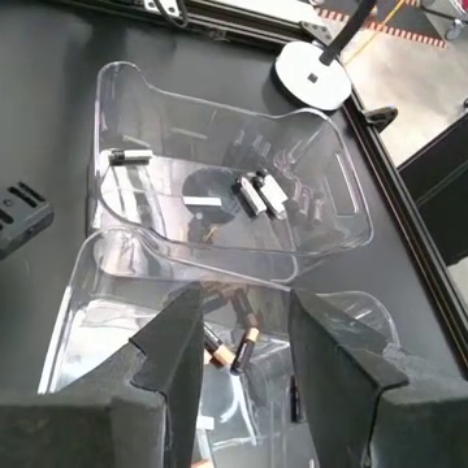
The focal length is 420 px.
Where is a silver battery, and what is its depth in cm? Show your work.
Location: (245, 187)
Opposite edges: (239, 177), (261, 212)
Apparent size = √((261 − 239)² + (212 − 177)²) = 41 px
Actual size ≈ 4.8 cm
Distance from the camera = focal length × actual size ÷ apparent size = 420 × 4.8 ÷ 41 = 49.2 cm
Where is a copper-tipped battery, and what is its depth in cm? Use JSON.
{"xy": [247, 342], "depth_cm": 37.3}
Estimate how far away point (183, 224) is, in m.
0.440
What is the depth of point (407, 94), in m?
2.519
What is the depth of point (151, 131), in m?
0.455
